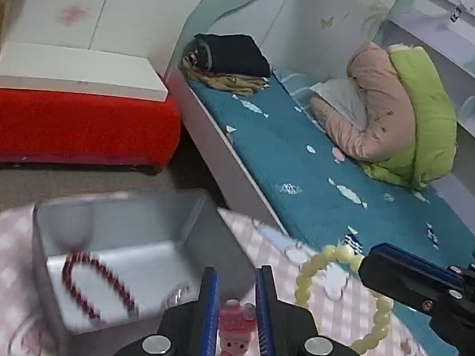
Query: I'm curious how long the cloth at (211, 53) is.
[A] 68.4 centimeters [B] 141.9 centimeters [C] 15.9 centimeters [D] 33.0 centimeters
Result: D
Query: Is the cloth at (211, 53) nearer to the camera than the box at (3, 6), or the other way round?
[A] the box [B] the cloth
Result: A
